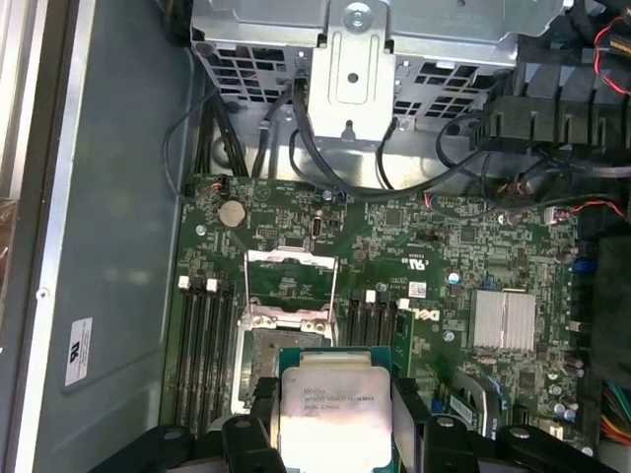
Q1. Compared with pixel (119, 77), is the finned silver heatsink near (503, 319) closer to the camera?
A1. No.

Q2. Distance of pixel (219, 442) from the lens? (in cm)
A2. 10.7

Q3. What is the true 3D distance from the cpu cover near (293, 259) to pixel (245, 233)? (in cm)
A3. 4.2

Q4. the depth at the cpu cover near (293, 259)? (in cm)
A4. 29.7

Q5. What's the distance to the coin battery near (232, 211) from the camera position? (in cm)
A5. 29.6

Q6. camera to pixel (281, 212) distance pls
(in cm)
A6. 30.1

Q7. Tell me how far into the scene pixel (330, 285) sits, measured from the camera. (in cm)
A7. 29.7

